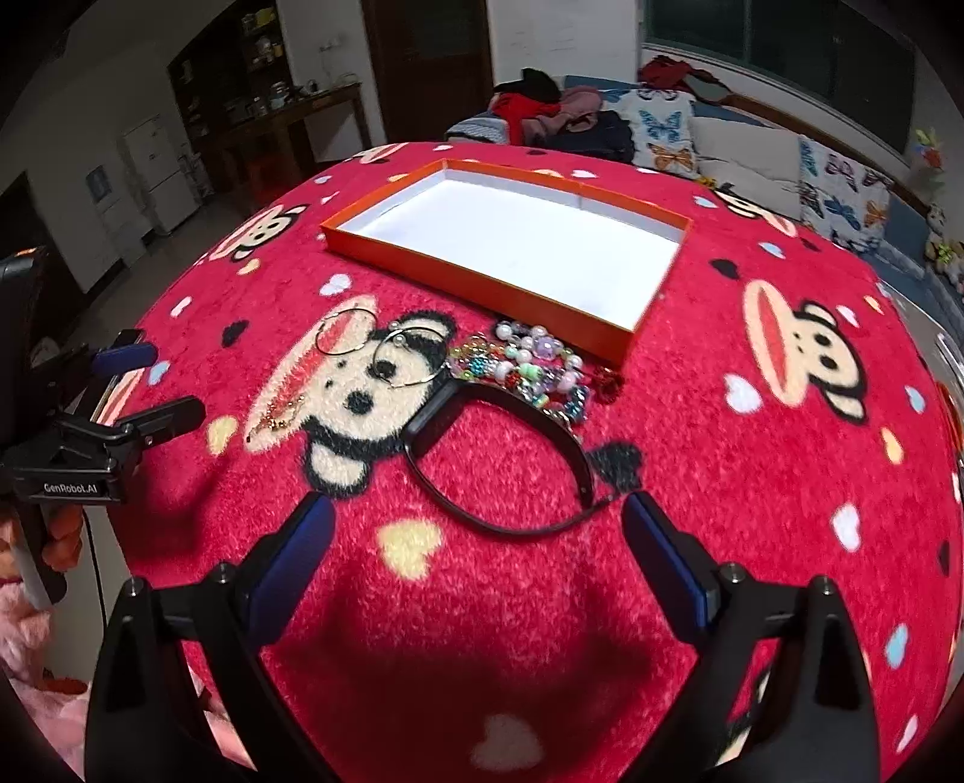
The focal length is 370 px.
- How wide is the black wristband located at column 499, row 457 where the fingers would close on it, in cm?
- The black wristband located at column 499, row 457: about 9.3 cm.
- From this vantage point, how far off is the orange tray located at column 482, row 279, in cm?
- The depth is 23.1 cm.
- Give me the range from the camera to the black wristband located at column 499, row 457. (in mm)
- 186 mm or so.
